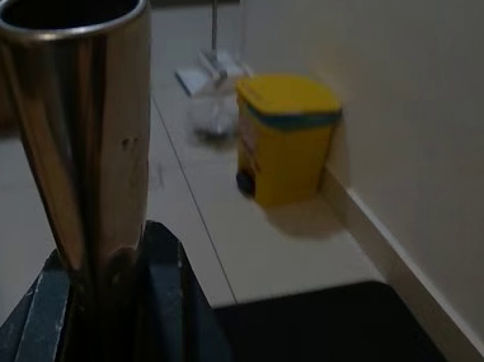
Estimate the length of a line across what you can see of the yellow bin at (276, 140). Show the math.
Real span ≈ 22.3 cm
Edge pixels: (238, 141), (329, 140)
Apparent span = sqrt((329 - 238)^2 + (141 - 140)^2) = 91 px
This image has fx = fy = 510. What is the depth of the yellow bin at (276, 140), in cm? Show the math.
Depth = focal length * real span / apparent span = 510 * 22.3 / 91 = 125.0 cm
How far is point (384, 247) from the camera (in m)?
1.088
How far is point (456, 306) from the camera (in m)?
0.911
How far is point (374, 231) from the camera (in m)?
1.126
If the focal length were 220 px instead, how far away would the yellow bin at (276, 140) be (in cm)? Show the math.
Depth = focal length * real span / apparent span = 220 * 22.3 / 91 = 53.9 cm
